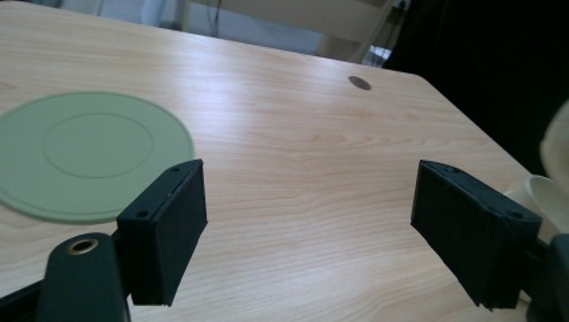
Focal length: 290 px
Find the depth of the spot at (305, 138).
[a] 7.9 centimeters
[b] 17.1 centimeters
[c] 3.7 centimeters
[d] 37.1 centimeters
d
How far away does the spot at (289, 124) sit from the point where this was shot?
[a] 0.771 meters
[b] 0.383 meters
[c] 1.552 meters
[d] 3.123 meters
b
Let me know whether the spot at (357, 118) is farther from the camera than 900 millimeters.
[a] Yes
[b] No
b
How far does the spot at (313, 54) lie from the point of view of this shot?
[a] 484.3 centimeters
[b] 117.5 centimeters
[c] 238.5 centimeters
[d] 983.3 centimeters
c
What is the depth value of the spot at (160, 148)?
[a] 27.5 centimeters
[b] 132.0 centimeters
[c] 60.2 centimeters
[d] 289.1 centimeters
a
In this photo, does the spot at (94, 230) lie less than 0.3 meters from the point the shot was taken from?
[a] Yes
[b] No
a
